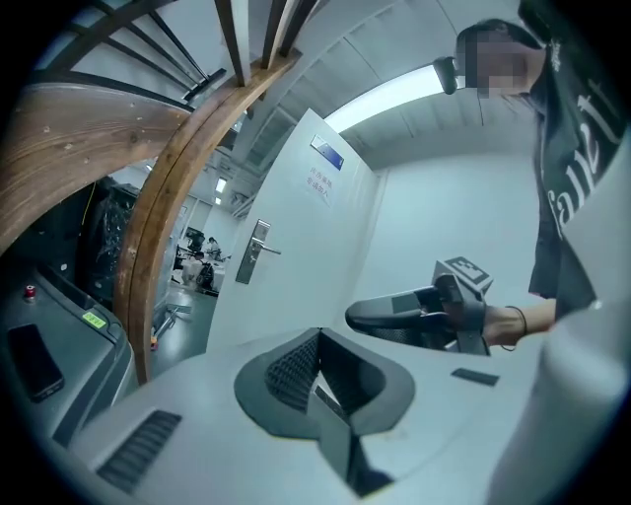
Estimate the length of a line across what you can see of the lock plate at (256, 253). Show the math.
Actual span ≈ 34.7 cm
Edge pixels: (242, 282), (265, 221)
Apparent span = √((265 − 242)² + (282 − 221)²) = 65 px
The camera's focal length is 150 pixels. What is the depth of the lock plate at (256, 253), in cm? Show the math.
Depth = focal length × actual span / apparent span = 150 × 34.7 / 65 = 80.1 cm
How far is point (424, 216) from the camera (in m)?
0.95
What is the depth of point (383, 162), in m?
1.37
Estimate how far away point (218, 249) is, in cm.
422.4
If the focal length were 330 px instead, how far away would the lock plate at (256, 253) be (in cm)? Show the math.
Depth = focal length × actual span / apparent span = 330 × 34.7 / 65 = 176.2 cm
